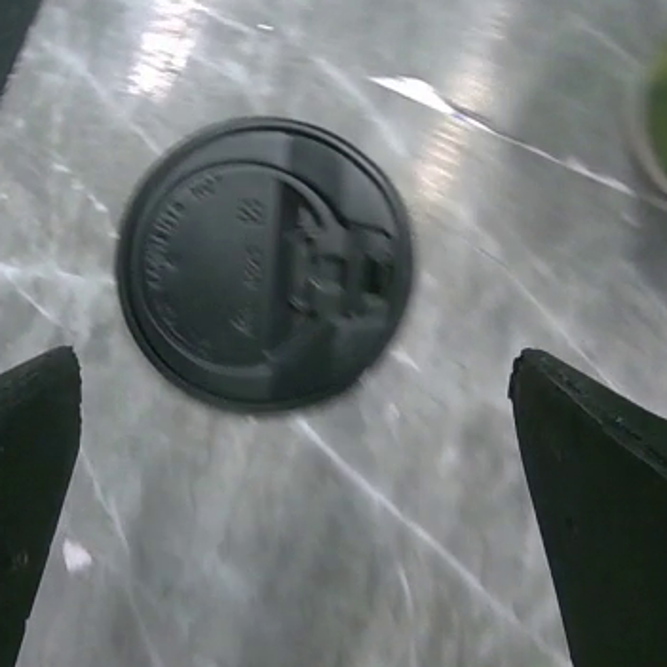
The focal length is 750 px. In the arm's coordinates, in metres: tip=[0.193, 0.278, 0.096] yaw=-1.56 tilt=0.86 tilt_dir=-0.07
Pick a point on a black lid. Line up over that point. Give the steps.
Black lid: at (266, 247)
Spot straight below the gripper: (286, 334)
Offset right in the image ≈ -0.006 m
Offset up in the image ≈ 0.026 m
Image right, in the arm's axes = (cos(yaw), sin(yaw)) = (cos(-1.56), sin(-1.56)) = (0.011, -1.000)
Image up, in the arm's axes = (-sin(yaw), cos(yaw)) = (1.000, 0.011)
Move = offset right × image right + offset up × image up = -0.006 × (0.011, -1.000) + 0.026 × (1.000, 0.011) = (0.026, 0.006) m
Target = tip + move = (0.193, 0.278) + (0.026, 0.006) = (0.219, 0.284) m
Distance to move = √(0.026² + 0.006²) = 0.027 m
Lined up to begin with (within 0.02 m)? 0.027 ≥ 0.02, so no
